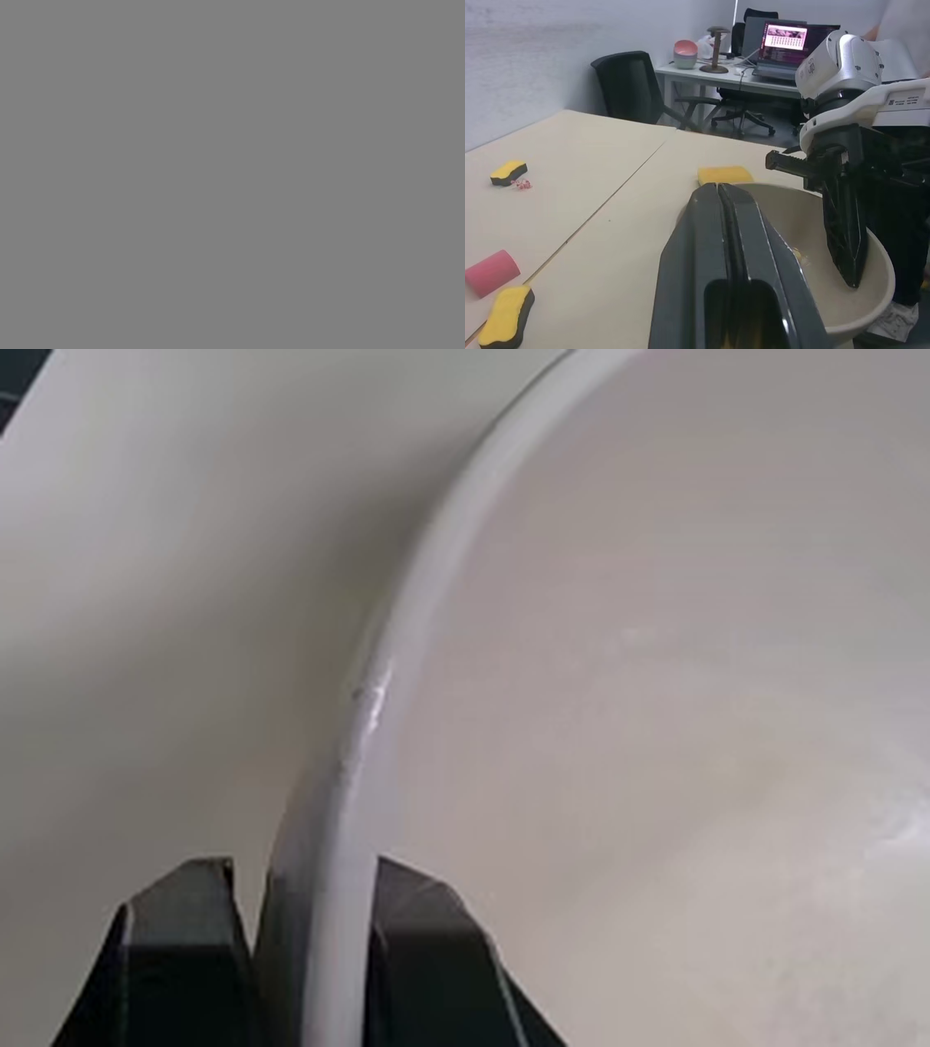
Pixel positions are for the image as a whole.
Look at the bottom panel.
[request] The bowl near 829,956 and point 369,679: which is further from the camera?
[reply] The bowl near 829,956
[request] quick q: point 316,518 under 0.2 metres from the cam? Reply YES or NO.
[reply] NO
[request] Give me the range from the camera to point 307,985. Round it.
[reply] 0.07 metres
